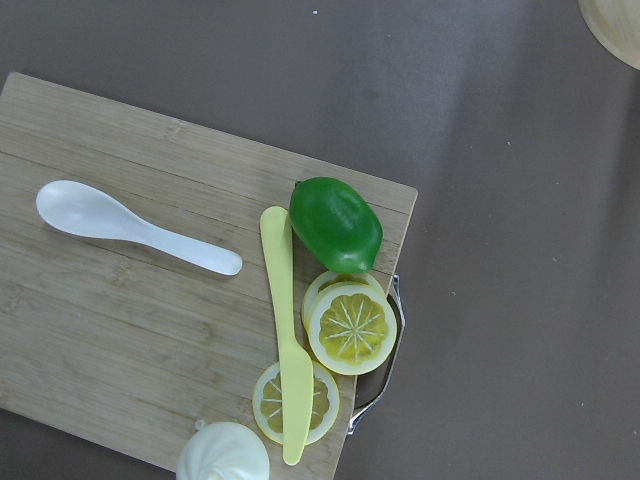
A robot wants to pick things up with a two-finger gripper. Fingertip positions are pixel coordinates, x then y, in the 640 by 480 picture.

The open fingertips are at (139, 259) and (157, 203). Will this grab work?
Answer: Yes

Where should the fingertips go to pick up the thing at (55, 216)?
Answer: [[134, 258], [156, 205]]

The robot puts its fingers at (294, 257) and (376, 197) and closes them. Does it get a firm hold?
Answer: Yes

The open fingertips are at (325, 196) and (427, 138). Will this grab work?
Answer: No

